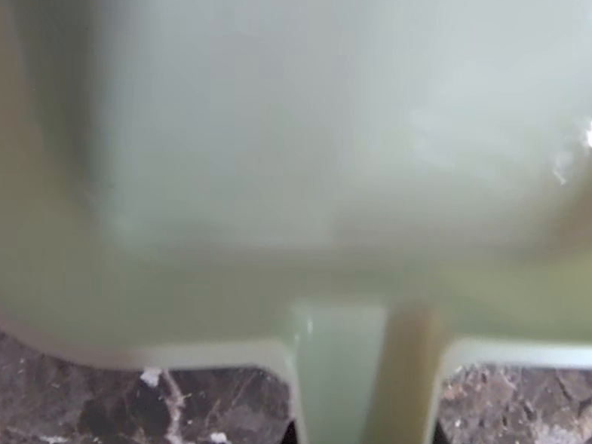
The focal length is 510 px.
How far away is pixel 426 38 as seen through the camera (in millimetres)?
77

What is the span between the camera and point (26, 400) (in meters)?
0.153

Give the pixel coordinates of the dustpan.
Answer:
[362, 32]

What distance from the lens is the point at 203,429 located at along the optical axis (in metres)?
0.152

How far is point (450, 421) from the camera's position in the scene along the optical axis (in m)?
0.142
